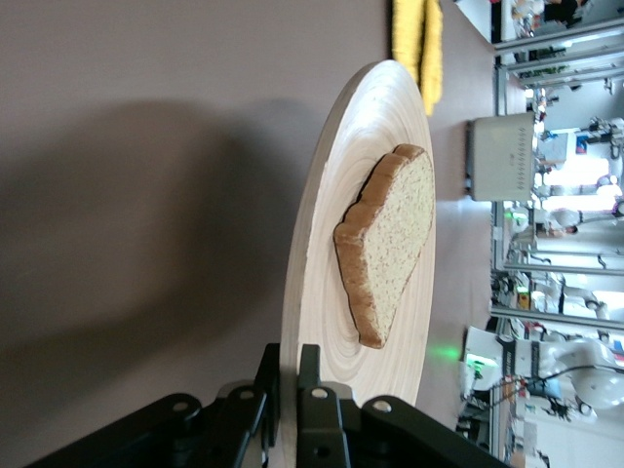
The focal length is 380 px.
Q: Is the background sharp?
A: No, it's somewhat blurry.
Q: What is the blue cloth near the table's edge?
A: The cloth is yellow, not blue.
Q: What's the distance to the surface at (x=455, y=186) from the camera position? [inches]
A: It's 39.0 in away.
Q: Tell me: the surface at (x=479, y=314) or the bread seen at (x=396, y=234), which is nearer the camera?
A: Looks like the bread seen at (x=396, y=234).
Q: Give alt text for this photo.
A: A black robot gripper holds a pale wooden plate with a slice of bread on it, in a lab.
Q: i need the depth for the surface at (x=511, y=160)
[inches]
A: It's roughly 41.5 in from the lens.
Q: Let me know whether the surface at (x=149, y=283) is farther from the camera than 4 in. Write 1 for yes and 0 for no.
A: 1
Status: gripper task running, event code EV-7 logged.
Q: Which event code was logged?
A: EV-7
